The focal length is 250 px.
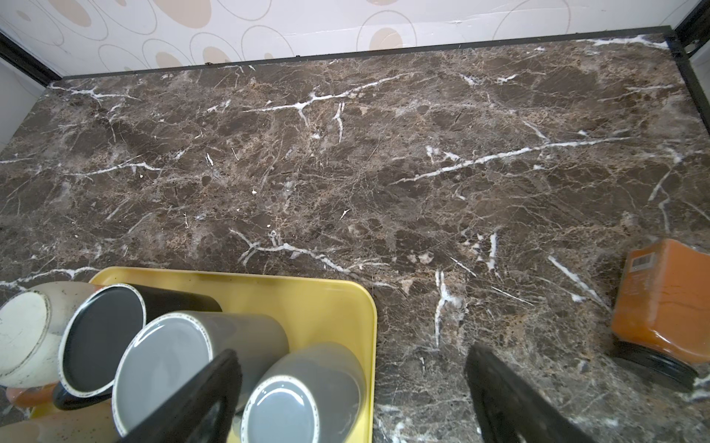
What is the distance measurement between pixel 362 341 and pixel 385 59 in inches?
15.37

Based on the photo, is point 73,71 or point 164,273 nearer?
point 164,273

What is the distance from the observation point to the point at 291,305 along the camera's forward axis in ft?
0.916

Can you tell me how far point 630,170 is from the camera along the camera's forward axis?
27.5cm

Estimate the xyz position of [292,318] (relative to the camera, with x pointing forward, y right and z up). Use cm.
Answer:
(27.5, -6.9, -10.3)

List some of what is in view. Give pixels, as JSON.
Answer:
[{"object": "orange jar", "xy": [661, 303]}]

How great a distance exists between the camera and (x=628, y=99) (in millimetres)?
306

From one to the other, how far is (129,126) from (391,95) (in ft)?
1.529

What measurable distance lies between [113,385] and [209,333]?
0.308 ft

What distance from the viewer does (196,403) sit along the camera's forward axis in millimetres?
68

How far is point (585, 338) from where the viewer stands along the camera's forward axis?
0.750ft

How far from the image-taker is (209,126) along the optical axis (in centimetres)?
41.2

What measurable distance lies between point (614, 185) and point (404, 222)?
23.0cm

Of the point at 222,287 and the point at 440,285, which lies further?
the point at 222,287

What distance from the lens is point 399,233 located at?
0.293 m

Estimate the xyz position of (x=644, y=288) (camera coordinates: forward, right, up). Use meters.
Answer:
(0.207, 0.243, -0.054)

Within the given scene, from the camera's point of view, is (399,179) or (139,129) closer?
(399,179)

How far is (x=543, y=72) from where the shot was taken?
1.119ft
